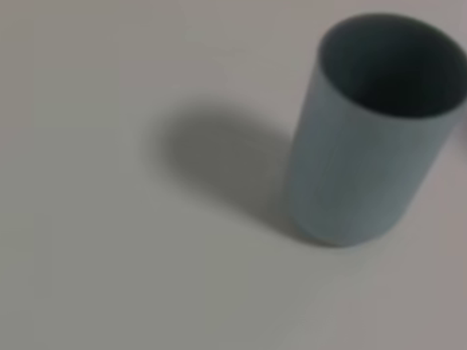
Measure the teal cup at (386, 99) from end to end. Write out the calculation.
Real span ≈ 10.3 cm
Endpoints: (345, 245), (410, 17)
Apparent span = √((410 − 345)² + (245 − 17)²) = 237 px
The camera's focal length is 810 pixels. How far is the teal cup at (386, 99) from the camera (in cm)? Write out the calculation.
Distance = focal length × real span ÷ apparent span = 810 × 10.3 ÷ 237 = 35.2 cm
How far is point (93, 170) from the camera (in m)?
0.409
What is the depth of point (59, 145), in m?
0.418
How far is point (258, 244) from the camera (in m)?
0.385
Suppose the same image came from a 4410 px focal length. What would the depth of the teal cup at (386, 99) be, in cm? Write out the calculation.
Distance = focal length × real span ÷ apparent span = 4410 × 10.3 ÷ 237 = 191.7 cm
